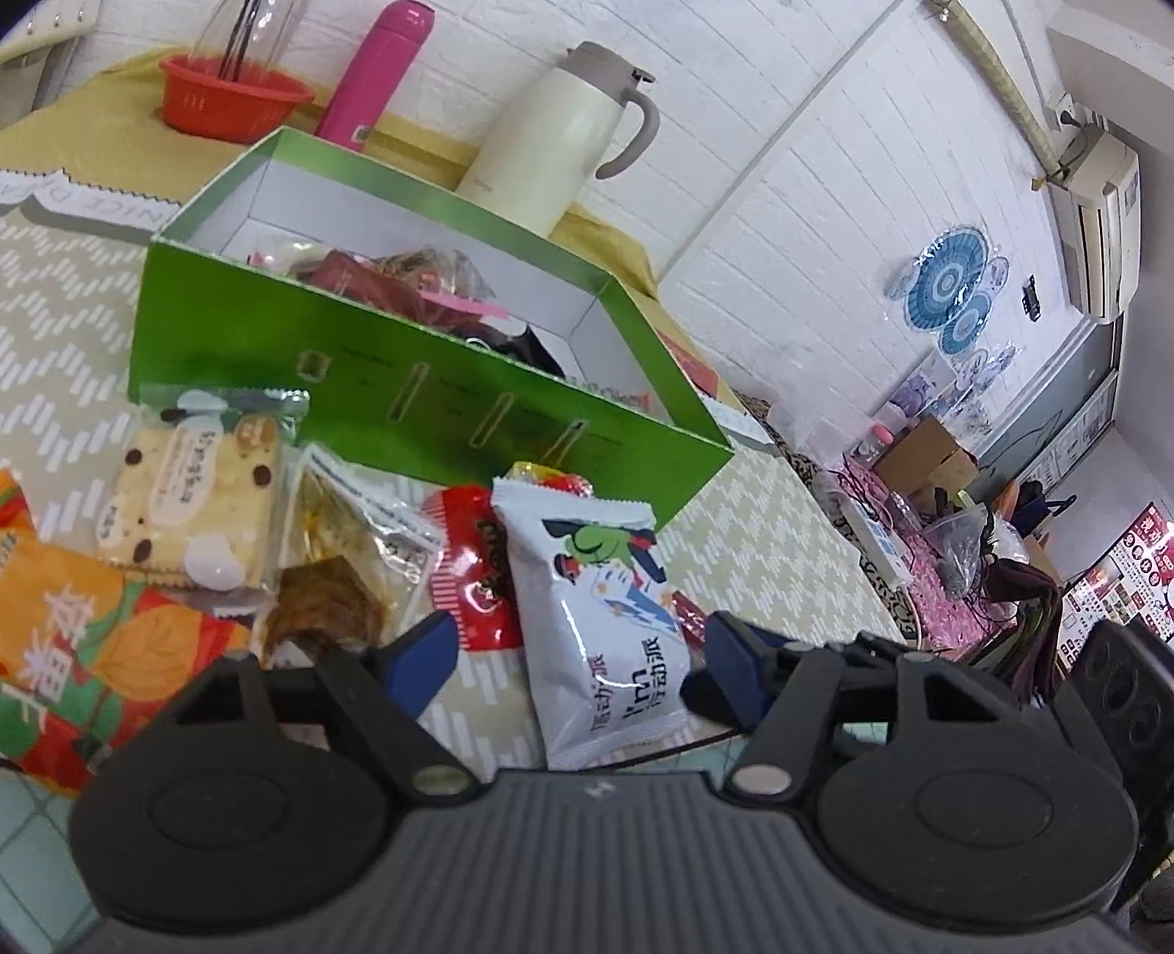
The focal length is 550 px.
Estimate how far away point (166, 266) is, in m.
0.120
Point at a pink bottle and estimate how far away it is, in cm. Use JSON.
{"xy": [385, 54], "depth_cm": 39.1}
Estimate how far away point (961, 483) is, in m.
1.456
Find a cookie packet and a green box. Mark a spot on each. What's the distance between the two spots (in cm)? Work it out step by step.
Cookie packet: at (605, 643), depth ~ 17.3 cm
Green box: at (405, 398), depth ~ 19.1 cm
Gap in the image plane ~ 11.2 cm
Depth gap = 19.1 - 17.3 = 1.8 cm
Total distance = sqrt(gap in the image plane**2 + depth gap**2) = sqrt(11.2**2 + 1.8**2) = 11.3 cm
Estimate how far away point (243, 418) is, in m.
0.153
